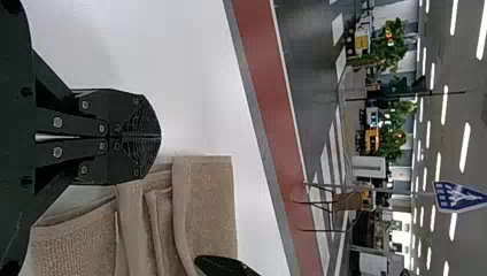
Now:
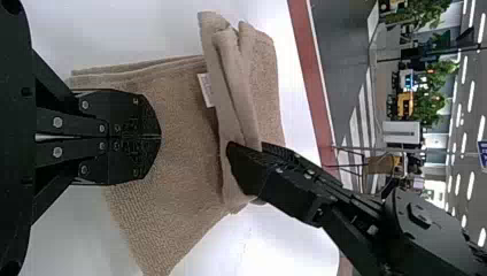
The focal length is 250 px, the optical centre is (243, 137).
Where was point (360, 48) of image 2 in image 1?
[329, 88]
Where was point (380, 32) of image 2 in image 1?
[348, 74]
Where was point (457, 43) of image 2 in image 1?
[412, 88]
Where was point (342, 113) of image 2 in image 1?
[313, 149]
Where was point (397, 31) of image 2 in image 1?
[363, 73]
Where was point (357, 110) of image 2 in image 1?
[328, 147]
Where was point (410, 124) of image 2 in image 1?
[376, 159]
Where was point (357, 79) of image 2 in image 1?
[327, 117]
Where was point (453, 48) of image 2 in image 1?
[409, 93]
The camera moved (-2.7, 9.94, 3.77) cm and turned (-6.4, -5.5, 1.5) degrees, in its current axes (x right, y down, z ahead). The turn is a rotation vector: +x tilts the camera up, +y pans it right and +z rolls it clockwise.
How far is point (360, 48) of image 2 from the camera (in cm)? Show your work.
Same point in image 1: (329, 88)
Lens distortion: small
Corrected for the turn = (329, 88) rotated by (6.4, 5.5, -1.5) degrees = (358, 53)
Disparity in y = 53 − 48 = 5 px, too small to triangulate
Estimated depth ≈ 521.9 cm
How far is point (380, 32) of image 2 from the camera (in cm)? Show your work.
Same point in image 1: (348, 74)
Lens distortion: small
Corrected for the turn = (348, 74) rotated by (6.4, 5.5, -1.5) degrees = (380, 36)
Disparity in y = 36 − 32 = 4 px, too small to triangulate
Estimated depth ≈ 717.9 cm
